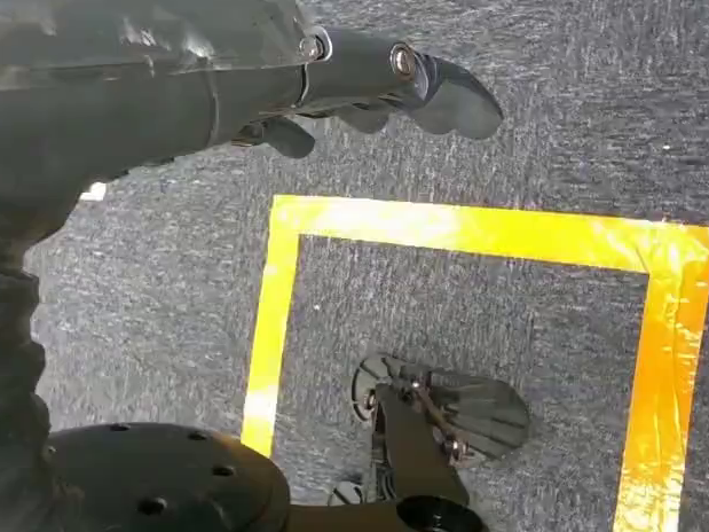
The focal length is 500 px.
Could you check which is nearer to the camera, the point at column 588, row 462 or the point at column 398, row 135? Reply in plain English.
In the depth comparison of the point at column 588, row 462 and the point at column 398, row 135, the closer one is the point at column 588, row 462.

What's the straight distance from the point at column 647, row 190 over to the point at column 100, row 325 in centimetres? Reply in plain English.
Straight-line distance, the point at column 647, row 190 to the point at column 100, row 325: 110.7 centimetres.

dist the point at column 588, row 462 to the point at column 620, row 415 in centimetres? Reply in plain English.
Between the point at column 588, row 462 and the point at column 620, row 415, the distance is 7.7 centimetres.

Say the depth of the point at column 647, row 190. (in centimetres) Reply in plain English.
The point at column 647, row 190 lies at roughly 64.7 centimetres from the camera.

Determine the distance from the point at column 632, row 260 to the point at column 398, row 135. (in centimetres) Reply in plain English.
The point at column 632, row 260 and the point at column 398, row 135 sit about 40.9 centimetres from each other.

From this vantage point, how far off is the point at column 100, row 325 in centimetres? Reply in plain English.
The range from the camera to the point at column 100, row 325 is 113.6 centimetres.

If you measured from the camera, would the point at column 620, row 415 or the point at column 155, row 188 be closer? Reply in plain English.
Comparing the point at column 620, row 415 and the point at column 155, row 188, the smaller distance from the camera belongs to the point at column 620, row 415.

